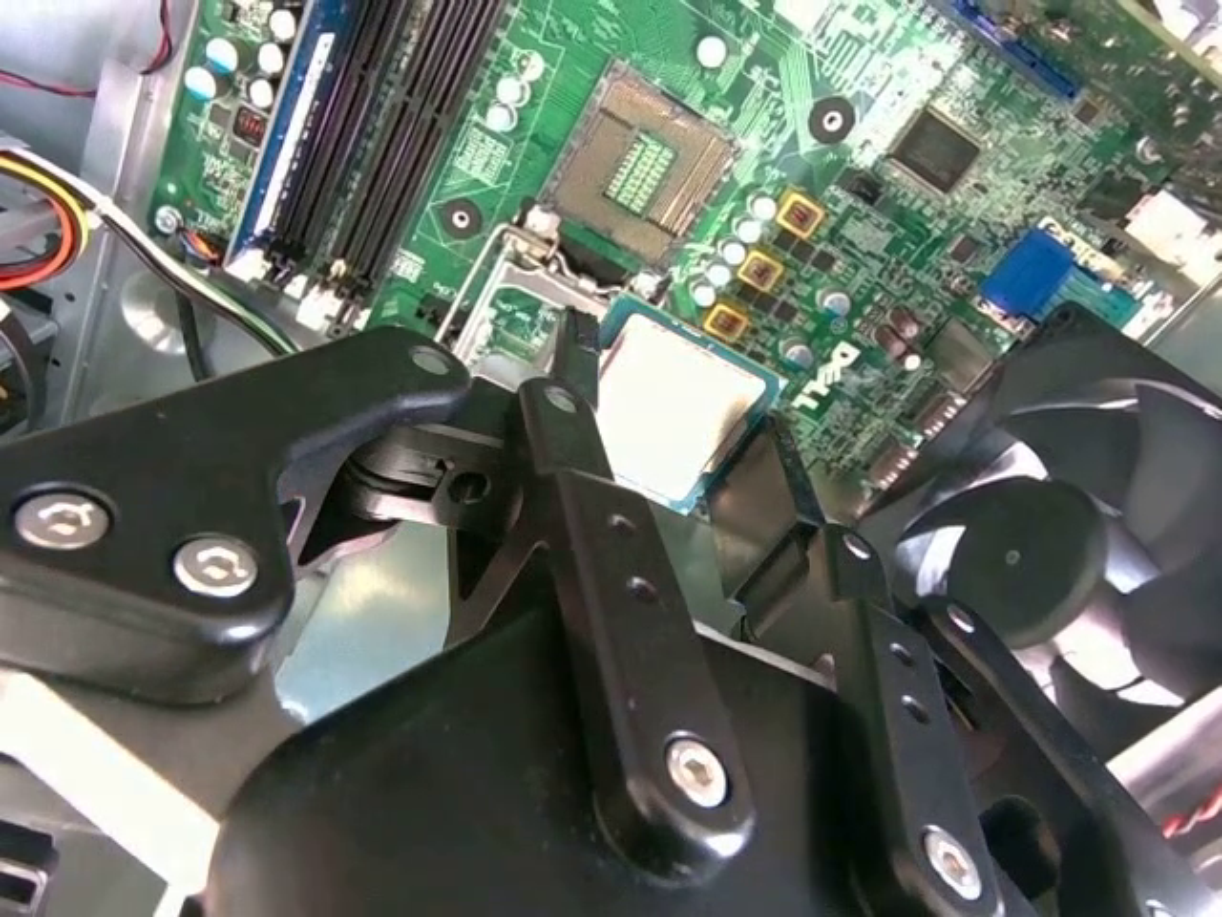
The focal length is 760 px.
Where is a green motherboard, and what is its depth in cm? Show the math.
Location: (917, 249)
Edge pixels: (476, 69), (1144, 305)
Apparent size = √((1144 - 476)² + (305 - 69)²) = 708 px
Physical size ≈ 18.6 cm
Depth = focal length · physical size / apparent size = 760 · 18.6 / 708 = 20.0 cm
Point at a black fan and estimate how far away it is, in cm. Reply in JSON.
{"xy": [1077, 478], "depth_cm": 15.9}
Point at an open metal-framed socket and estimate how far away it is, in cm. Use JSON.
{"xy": [642, 163], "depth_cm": 20.8}
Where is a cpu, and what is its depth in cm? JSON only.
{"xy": [682, 407], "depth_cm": 15.0}
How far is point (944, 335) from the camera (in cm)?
22.9
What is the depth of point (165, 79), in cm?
20.7
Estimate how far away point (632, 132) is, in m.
0.20
